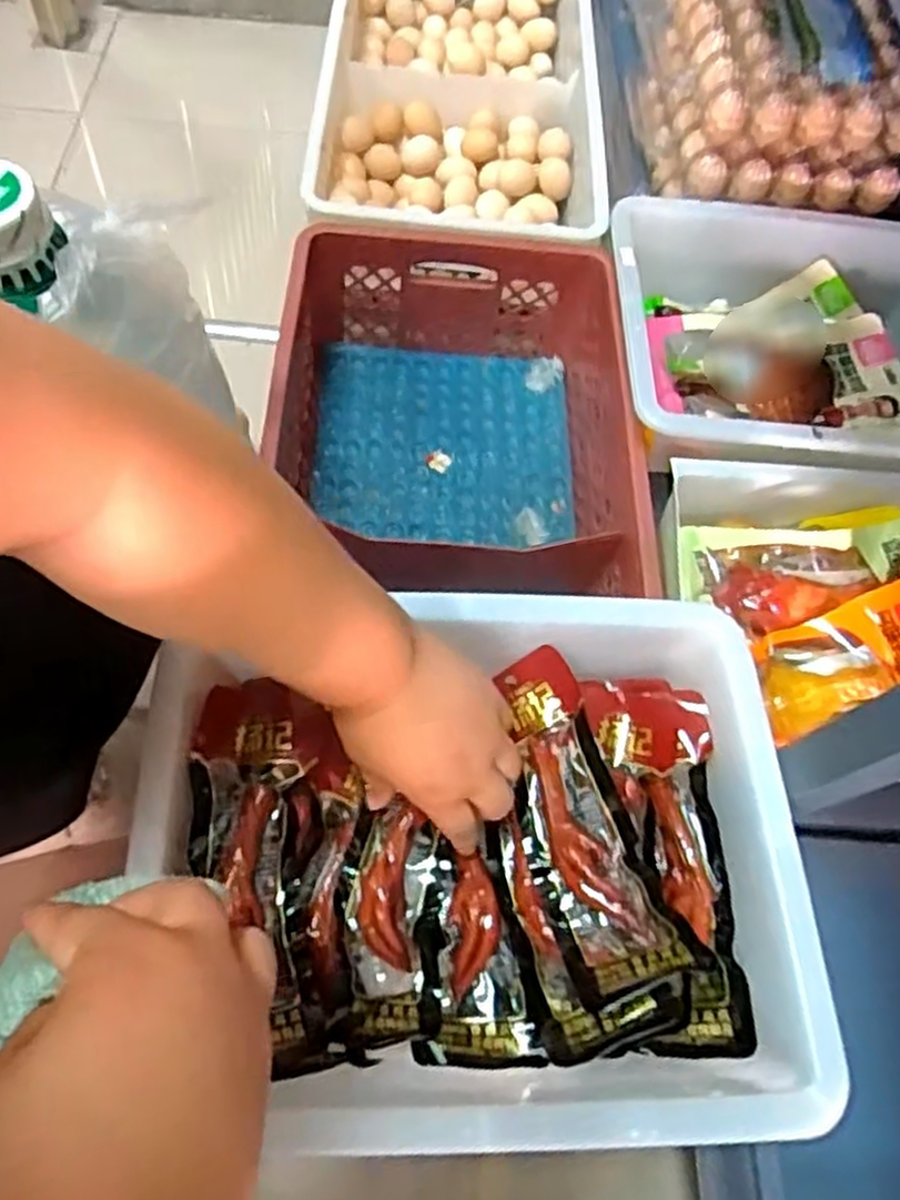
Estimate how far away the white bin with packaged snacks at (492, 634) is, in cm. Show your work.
Opposite edges: (124, 862), (803, 862)
Physical size: about 40.5 cm
Apparent size = 803 - 124 = 679 px
Focal length: about 830 px
Distance from the camera = focal length * physical size / apparent size = 830 * 40.5 / 679 = 49.5 cm
